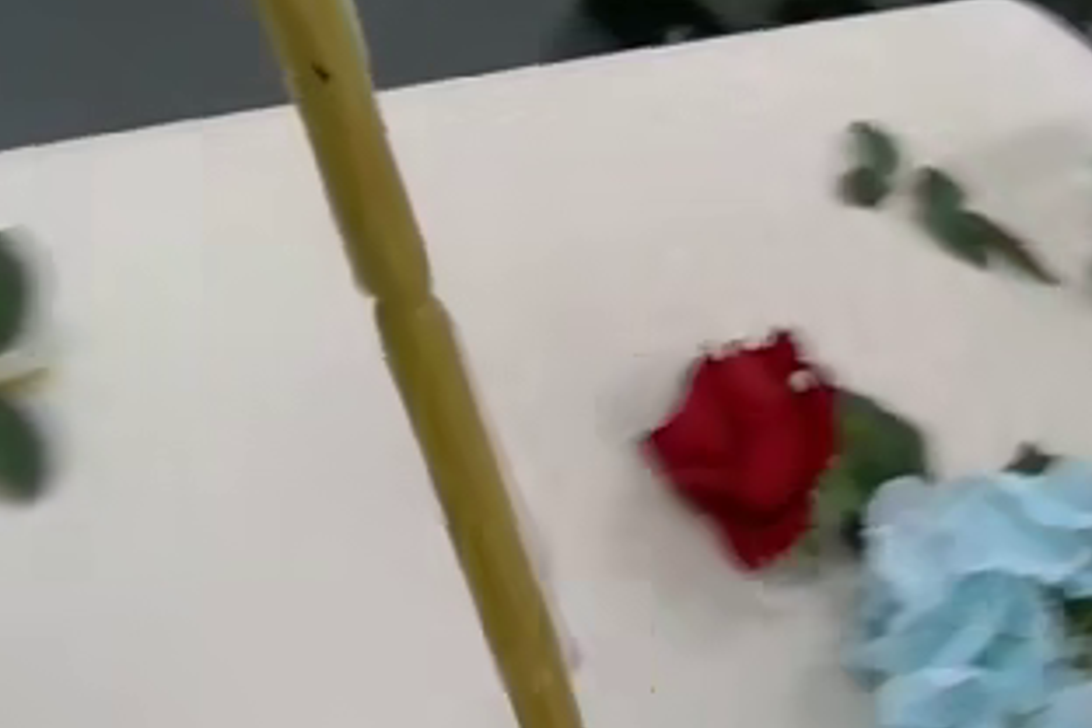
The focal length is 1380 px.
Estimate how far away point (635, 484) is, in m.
0.556
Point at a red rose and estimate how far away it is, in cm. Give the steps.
Location: (754, 446)
Edges: (691, 501), (828, 382)
Span in the image = √((828 - 691)² + (501 - 382)²) = 181 px
Real span ≈ 7.3 cm
Distance = focal length · real span / span in the image = 1380 · 7.3 / 181 = 55.7 cm
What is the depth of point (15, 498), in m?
0.430
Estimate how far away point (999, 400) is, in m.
0.722
